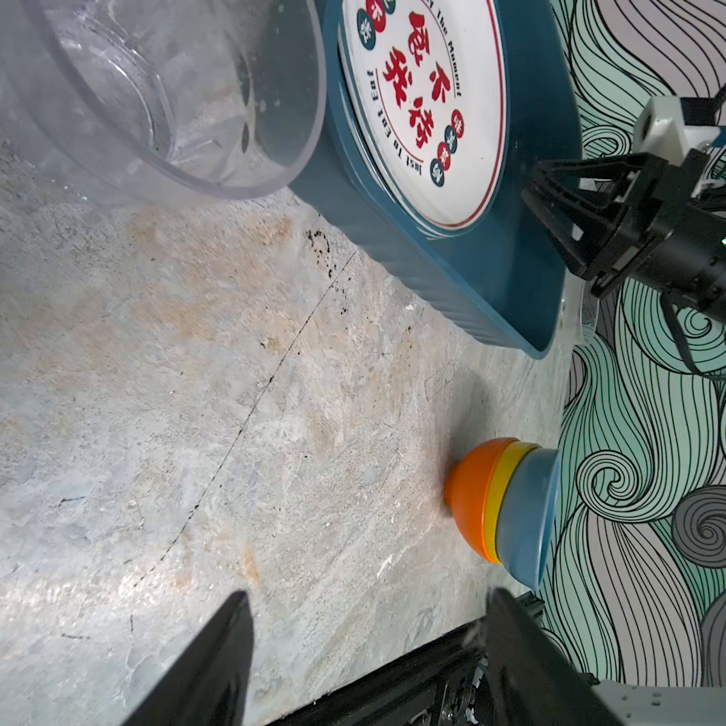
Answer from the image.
Tell the distance of the fingers tips to the white plate @ <420, 46>. (Unit: mm) Roughly is fine. Just the number. 312
